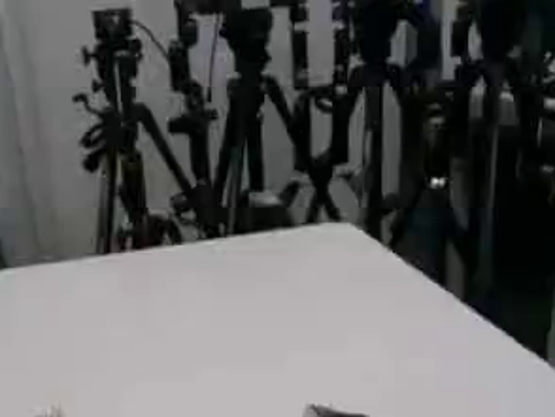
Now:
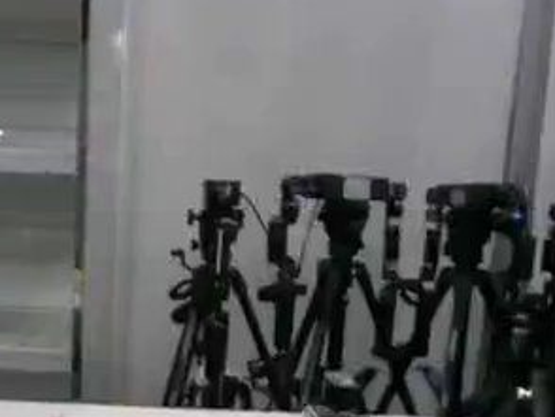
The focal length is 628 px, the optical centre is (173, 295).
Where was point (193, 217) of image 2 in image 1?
[89, 56]
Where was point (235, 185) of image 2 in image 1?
[124, 13]
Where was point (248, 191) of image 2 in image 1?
[140, 18]
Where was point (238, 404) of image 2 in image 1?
[168, 240]
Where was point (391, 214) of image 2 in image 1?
[295, 18]
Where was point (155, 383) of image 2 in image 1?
[82, 238]
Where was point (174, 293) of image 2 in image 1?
[86, 141]
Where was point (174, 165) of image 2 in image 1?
[58, 0]
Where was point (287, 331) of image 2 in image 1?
[205, 160]
